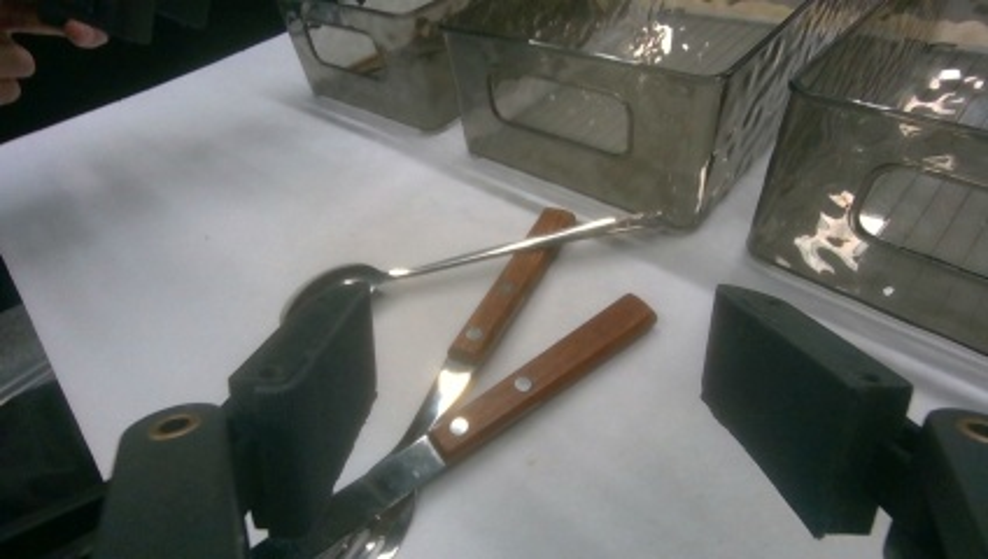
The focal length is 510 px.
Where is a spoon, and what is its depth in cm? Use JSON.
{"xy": [530, 243], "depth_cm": 23.0}
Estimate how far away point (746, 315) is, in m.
0.087
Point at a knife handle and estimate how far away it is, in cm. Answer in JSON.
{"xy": [471, 425], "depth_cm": 17.1}
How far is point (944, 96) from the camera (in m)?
0.294
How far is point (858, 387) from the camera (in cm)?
6.5
